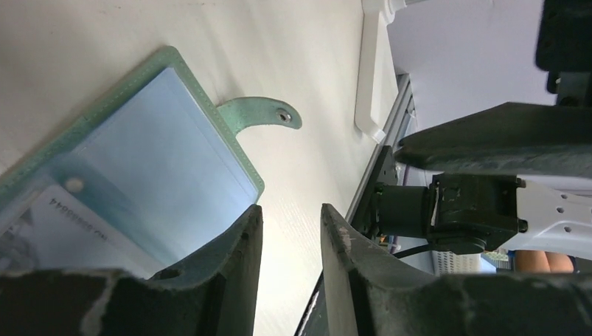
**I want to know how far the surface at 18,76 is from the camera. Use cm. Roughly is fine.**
Its depth is about 11 cm.

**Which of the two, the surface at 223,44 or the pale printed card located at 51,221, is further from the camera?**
The surface at 223,44 is deeper.

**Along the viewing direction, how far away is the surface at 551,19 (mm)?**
Approximately 114 mm.

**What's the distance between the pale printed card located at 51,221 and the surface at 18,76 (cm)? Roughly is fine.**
Close to 5 cm.

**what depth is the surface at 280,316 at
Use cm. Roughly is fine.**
24 cm from the camera.

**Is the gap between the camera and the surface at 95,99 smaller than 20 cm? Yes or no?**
yes

